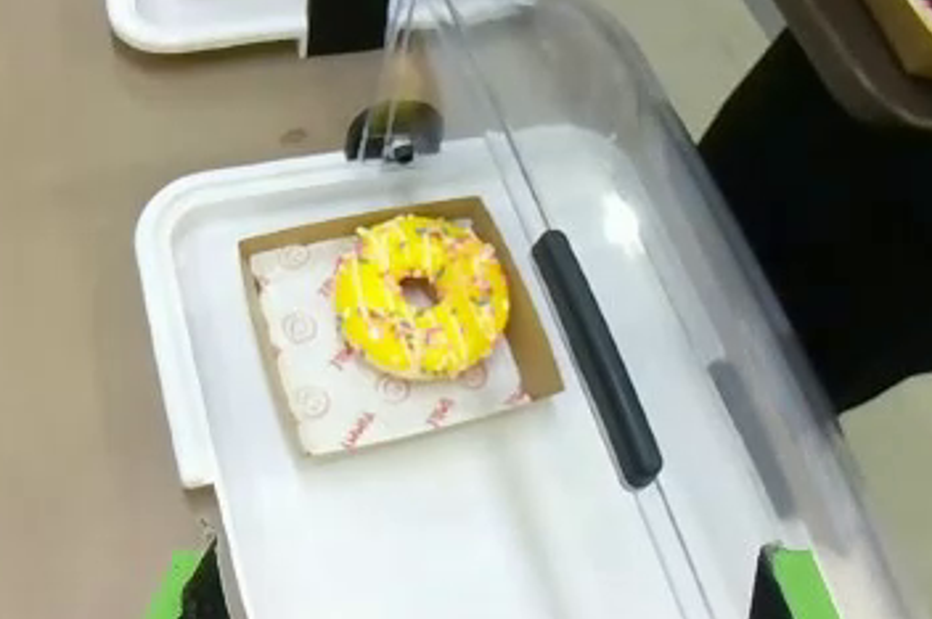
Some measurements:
true width of the yellow donut at (406, 339) ... 9.1 centimetres.
the yellow donut at (406, 339) z-depth ... 49.1 centimetres.
